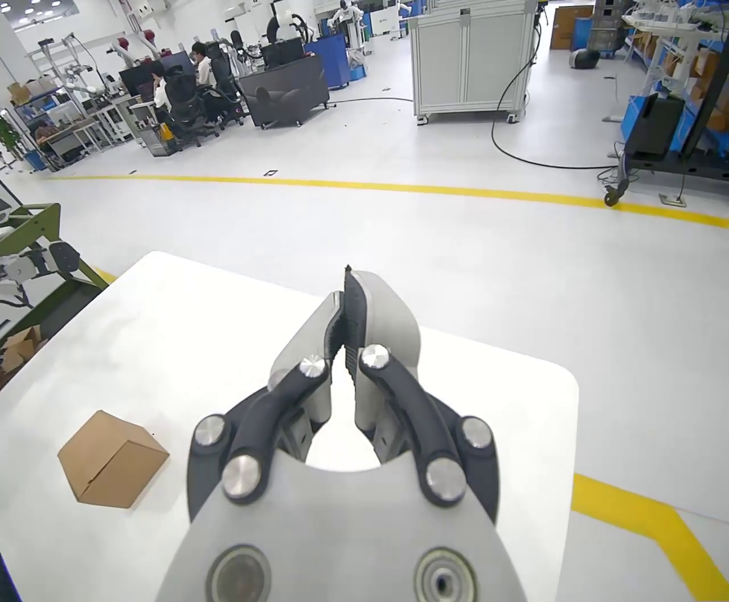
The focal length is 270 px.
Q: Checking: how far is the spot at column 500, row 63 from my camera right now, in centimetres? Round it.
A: 219 centimetres
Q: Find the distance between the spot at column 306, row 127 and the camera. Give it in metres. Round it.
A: 2.72 metres
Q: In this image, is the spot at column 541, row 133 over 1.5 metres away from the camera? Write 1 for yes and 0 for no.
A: 1
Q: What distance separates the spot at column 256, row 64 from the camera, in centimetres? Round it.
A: 246 centimetres
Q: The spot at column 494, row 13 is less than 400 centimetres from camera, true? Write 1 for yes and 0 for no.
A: 1
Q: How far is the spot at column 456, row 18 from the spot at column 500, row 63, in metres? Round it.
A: 0.51 metres
